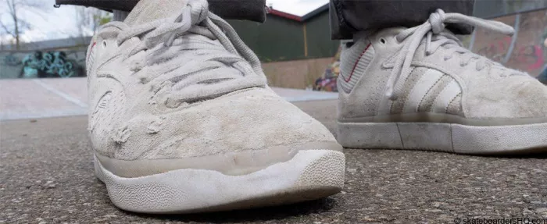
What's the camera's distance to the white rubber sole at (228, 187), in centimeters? 40
